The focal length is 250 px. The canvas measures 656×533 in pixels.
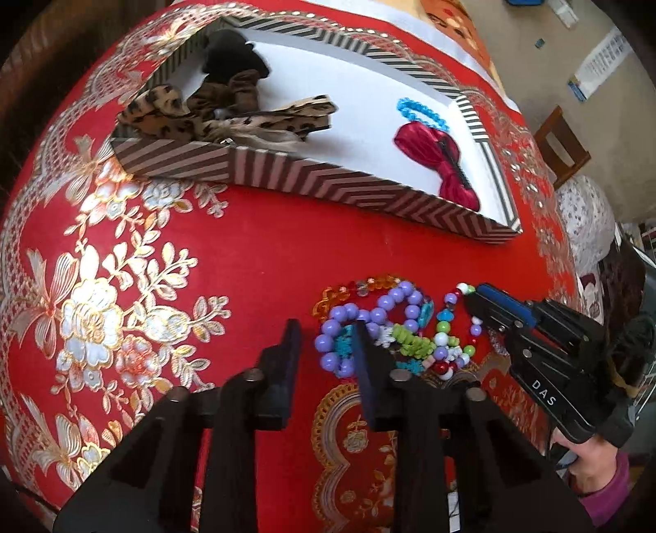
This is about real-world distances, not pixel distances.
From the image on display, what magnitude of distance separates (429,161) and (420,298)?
13.4cm

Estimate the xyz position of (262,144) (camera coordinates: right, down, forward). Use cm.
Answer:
(-4.0, -7.9, 14.4)

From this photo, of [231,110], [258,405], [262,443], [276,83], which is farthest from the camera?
[276,83]

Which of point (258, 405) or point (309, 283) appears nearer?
point (258, 405)

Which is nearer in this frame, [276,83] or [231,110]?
[231,110]

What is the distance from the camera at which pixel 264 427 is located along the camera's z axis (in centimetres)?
6.5

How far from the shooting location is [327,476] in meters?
0.114

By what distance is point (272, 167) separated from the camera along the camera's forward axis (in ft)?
0.418

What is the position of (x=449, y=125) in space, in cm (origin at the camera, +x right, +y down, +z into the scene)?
(16.1, -18.6, 26.1)

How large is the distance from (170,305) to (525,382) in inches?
8.08

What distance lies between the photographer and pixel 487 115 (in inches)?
12.58

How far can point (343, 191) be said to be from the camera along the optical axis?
0.490 ft

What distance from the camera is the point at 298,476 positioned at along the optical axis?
0.359 feet

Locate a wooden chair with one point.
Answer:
(561,143)

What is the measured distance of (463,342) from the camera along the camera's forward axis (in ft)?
0.557

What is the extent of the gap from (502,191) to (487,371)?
17.9 centimetres

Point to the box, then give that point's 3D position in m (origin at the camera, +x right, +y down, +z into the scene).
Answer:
(287,172), at (-0.021, -0.054, 0.132)

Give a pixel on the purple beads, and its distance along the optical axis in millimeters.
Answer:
[340, 323], 130 millimeters

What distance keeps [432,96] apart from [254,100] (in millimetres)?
263

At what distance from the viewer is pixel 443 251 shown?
0.188 m
